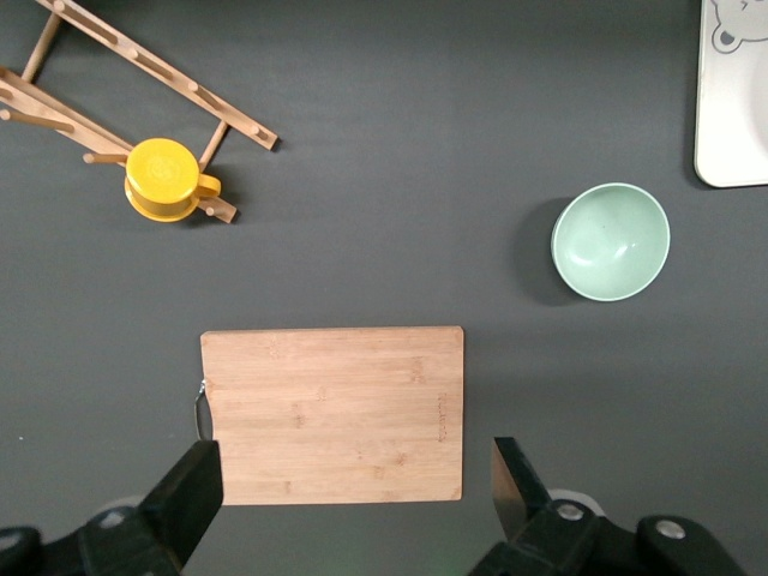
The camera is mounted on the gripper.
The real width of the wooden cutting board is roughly 32.5 cm.
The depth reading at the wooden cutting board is 60.4 cm.
